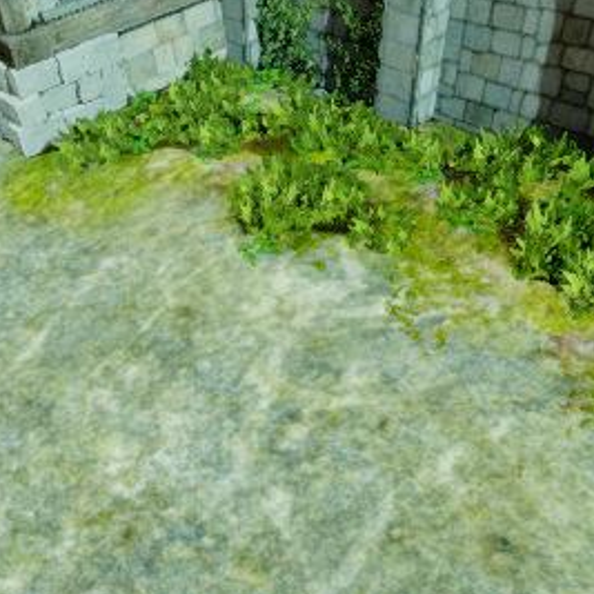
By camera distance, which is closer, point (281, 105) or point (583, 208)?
point (583, 208)

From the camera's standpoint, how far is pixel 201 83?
11650 mm

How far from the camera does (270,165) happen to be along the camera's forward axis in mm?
9824

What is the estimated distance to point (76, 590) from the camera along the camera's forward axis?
558 centimetres

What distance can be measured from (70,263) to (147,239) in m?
1.09

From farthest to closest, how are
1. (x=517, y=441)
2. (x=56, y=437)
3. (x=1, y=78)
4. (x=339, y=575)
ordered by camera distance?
(x=1, y=78)
(x=56, y=437)
(x=517, y=441)
(x=339, y=575)

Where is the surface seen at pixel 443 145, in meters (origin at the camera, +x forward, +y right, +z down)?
(9.90, 1.80, -1.93)

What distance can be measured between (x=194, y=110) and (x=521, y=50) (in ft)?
15.3

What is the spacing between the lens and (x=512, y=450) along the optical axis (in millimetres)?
6229

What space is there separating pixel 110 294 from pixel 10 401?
195cm

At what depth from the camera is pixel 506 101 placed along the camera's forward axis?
395 inches

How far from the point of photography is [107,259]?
918 centimetres

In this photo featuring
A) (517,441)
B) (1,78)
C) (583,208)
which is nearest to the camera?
(517,441)

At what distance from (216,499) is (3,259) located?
5.13m

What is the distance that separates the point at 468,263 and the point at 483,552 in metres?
3.51

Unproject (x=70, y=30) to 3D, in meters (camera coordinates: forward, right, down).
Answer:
(10.84, -3.56, -4.13)

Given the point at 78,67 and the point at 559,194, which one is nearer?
the point at 559,194

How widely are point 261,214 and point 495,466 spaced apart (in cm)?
417

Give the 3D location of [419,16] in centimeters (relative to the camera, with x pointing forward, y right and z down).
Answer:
(988, 146, -359)

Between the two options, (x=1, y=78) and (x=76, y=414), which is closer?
(x=76, y=414)

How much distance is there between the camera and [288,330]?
767 centimetres

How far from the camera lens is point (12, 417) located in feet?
23.2

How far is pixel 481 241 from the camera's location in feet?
27.8
